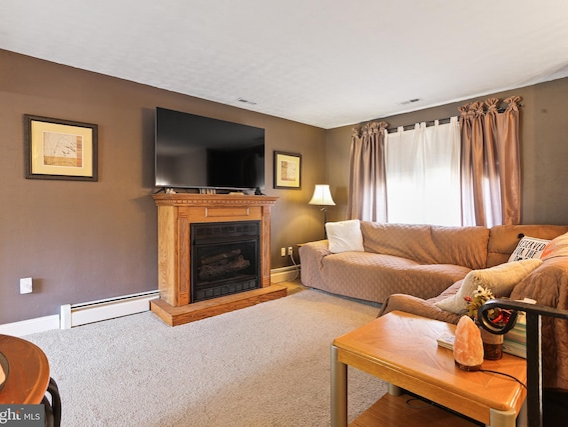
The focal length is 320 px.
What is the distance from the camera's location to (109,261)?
3227mm

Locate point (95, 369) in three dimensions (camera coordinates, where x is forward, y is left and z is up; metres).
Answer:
(2.22, 1.29, -1.06)

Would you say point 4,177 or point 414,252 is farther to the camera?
point 414,252

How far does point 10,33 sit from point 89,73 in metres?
0.69

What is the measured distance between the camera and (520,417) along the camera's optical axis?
1030 mm

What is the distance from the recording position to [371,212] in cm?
460

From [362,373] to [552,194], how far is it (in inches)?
110

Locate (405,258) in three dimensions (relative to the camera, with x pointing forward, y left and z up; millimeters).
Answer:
(3830, -1490, -547)

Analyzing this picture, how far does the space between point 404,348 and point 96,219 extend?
299cm

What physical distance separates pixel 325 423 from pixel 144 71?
3.20 meters

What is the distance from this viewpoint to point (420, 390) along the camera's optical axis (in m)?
1.13

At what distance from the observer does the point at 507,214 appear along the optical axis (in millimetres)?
3393

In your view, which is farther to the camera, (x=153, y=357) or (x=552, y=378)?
(x=153, y=357)

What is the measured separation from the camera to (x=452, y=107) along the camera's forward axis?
3.88 meters

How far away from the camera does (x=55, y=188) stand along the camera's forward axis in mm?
2933

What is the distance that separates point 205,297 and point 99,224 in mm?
1275

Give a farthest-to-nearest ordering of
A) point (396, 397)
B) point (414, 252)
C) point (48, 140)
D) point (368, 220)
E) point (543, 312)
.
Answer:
point (368, 220) → point (414, 252) → point (48, 140) → point (396, 397) → point (543, 312)

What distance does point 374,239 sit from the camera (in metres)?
4.20

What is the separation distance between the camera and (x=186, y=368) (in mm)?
2212

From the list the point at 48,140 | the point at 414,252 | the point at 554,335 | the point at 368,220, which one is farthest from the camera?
the point at 368,220

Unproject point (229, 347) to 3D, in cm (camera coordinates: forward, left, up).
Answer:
(253, 43, -106)

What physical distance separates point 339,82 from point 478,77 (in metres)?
1.36

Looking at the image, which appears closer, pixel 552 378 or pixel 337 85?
pixel 552 378
